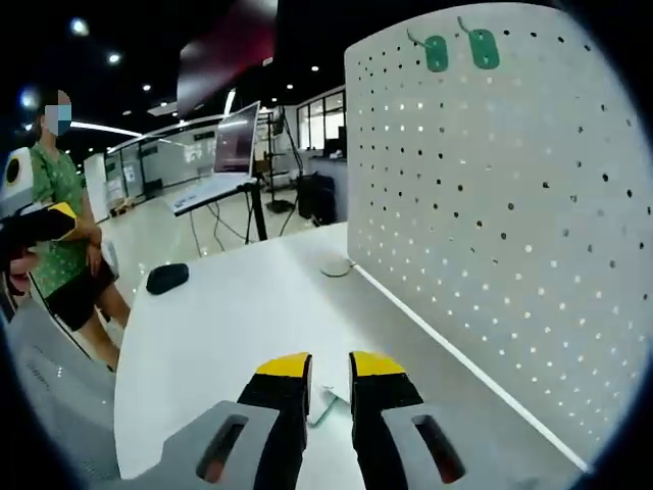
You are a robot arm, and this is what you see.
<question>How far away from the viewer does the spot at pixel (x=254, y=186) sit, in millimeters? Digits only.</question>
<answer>591</answer>
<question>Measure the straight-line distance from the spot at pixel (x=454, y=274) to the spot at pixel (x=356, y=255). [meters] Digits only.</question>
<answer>0.191</answer>
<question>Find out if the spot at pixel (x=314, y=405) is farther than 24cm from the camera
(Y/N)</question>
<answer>N</answer>
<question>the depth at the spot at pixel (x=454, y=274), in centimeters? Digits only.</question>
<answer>19.2</answer>
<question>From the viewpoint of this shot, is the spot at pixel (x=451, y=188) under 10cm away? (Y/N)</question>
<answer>N</answer>
